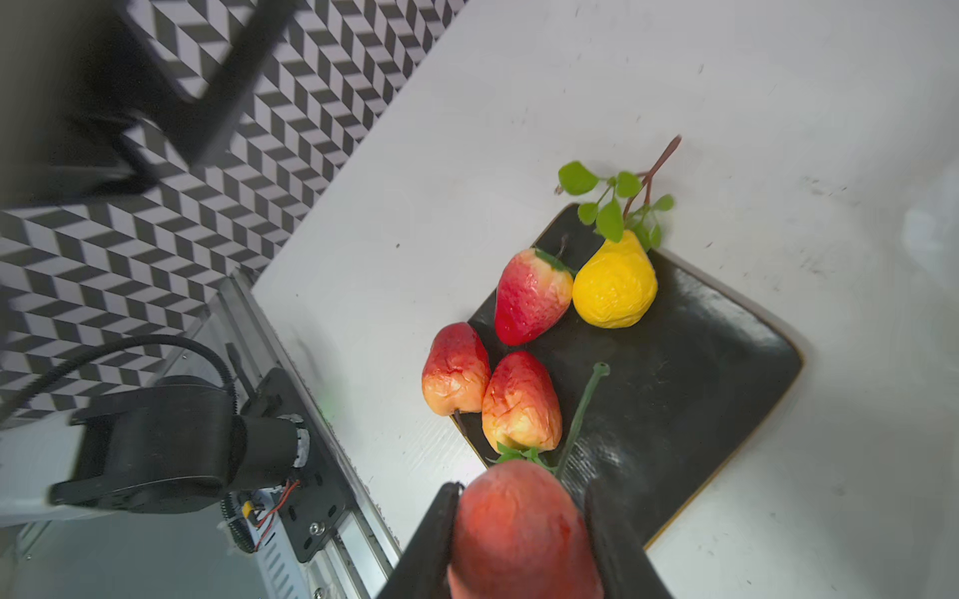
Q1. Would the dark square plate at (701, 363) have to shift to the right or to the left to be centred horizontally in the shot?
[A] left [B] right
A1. [A]

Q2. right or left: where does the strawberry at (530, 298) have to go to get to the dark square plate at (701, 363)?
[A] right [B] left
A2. [A]

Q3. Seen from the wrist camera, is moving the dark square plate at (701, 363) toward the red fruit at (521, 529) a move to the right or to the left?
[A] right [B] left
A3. [B]

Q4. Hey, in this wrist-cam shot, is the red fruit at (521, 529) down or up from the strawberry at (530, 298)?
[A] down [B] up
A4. [A]

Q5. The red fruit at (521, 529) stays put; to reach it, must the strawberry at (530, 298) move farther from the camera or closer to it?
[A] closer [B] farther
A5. [A]

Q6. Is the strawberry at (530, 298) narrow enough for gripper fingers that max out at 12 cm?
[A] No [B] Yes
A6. [B]

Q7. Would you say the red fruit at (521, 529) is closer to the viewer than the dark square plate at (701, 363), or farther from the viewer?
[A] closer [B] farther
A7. [A]

